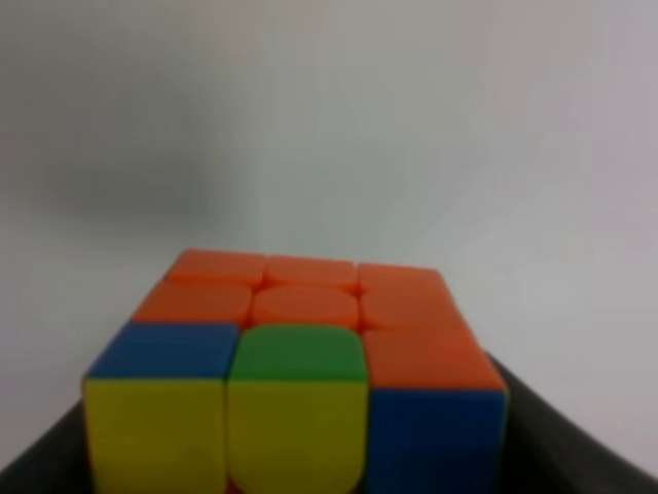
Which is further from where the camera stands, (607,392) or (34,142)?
(607,392)

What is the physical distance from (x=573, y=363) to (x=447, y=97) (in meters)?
0.13

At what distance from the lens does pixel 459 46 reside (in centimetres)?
25.2

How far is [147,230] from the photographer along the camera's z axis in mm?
254

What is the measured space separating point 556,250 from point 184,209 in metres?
0.16

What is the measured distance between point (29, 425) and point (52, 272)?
6.8cm

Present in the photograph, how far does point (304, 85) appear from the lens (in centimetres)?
24.8

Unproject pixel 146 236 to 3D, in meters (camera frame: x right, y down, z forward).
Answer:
(-0.076, -0.010, 0.255)

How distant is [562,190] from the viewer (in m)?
0.27

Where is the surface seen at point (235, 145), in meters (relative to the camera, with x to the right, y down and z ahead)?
(-0.039, -0.045, 0.250)

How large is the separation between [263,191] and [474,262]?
96 mm

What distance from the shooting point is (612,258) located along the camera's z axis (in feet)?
0.92

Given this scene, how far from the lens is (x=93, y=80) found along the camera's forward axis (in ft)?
0.78

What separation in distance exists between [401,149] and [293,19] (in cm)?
6.6

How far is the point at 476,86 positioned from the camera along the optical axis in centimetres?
25.6

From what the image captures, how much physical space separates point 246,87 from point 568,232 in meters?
0.15

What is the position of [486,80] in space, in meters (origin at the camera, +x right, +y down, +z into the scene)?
(0.061, -0.072, 0.256)

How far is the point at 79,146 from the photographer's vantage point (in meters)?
0.24

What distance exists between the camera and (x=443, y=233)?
10.58 inches
